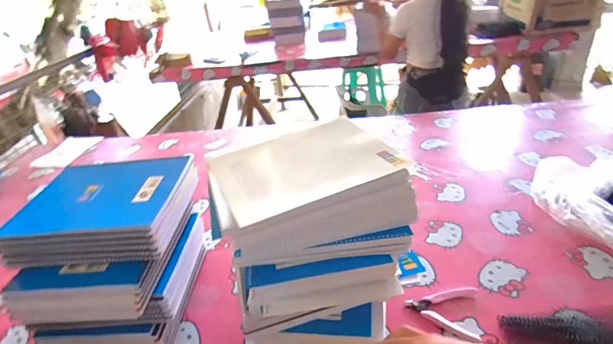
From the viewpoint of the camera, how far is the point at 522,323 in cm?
55.9

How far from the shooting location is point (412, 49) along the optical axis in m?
1.689

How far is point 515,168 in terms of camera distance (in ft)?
3.048

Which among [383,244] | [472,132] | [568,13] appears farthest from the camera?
[568,13]

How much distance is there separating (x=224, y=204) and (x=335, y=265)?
0.175 meters

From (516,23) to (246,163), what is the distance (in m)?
2.075

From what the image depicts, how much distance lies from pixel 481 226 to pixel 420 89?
1141 mm

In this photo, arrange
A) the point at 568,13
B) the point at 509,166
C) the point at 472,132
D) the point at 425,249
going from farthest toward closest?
1. the point at 568,13
2. the point at 472,132
3. the point at 509,166
4. the point at 425,249

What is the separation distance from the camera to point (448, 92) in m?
1.746

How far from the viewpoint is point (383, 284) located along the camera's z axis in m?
0.535

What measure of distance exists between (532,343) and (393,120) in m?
0.802

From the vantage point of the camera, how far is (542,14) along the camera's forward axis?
6.214 feet

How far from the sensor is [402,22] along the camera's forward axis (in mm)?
1569

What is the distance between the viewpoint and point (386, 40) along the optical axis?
1.816 m

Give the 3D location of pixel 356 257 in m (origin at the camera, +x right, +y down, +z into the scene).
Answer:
(0.069, 0.118, 0.508)

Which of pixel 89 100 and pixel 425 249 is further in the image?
pixel 89 100

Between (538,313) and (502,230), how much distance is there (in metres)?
0.200

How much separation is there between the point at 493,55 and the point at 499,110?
1.098 m

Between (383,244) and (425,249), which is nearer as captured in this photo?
(383,244)

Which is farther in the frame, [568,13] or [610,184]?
[568,13]

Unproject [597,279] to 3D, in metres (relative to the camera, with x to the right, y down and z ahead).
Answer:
(0.499, 0.184, 0.629)

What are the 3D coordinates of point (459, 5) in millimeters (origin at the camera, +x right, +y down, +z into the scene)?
(658, -717, 1578)

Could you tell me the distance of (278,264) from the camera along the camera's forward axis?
1.668 feet
